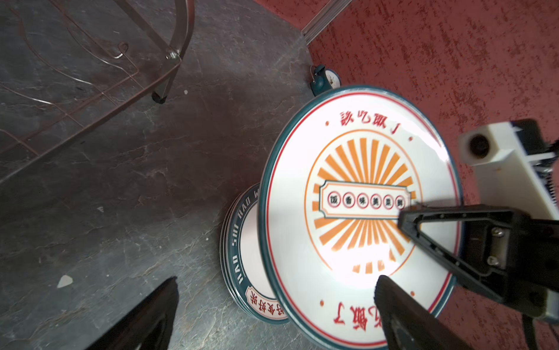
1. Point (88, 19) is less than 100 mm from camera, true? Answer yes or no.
no
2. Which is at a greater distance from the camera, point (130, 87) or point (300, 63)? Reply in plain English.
Looks like point (300, 63).
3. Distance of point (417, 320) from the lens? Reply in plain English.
The depth is 68 mm.
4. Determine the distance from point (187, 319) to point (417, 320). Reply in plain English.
About 232 mm apart.
